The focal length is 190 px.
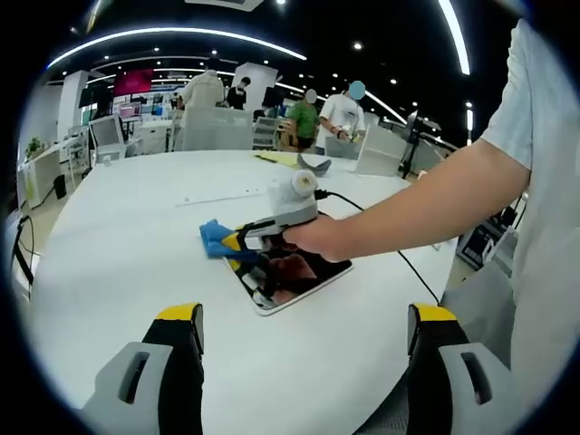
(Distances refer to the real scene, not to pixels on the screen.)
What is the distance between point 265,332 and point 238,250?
155 millimetres

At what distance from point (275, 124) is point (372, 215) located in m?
3.209

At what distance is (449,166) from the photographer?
6.66 inches

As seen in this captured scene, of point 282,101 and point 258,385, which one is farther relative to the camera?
point 282,101

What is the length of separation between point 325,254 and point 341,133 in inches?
59.24

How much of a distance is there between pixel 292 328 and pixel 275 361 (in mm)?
59

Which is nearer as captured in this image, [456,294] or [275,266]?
[275,266]

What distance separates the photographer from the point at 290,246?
32.5 cm

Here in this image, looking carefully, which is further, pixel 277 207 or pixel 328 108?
pixel 328 108

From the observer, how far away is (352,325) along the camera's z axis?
0.273m

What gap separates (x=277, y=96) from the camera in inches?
132.62

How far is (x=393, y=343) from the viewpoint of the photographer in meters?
0.248

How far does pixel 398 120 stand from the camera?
4.909 m

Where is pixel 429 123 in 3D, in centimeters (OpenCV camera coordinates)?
(402.9, -313.6, 451.1)

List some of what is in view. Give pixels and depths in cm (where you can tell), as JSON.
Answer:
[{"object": "mirror", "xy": [299, 283]}, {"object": "white bench", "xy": [136, 227], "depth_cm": 31.5}]

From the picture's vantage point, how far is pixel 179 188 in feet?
1.681

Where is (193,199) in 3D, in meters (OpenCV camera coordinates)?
(-0.302, -0.064, 0.472)

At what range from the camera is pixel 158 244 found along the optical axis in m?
0.302
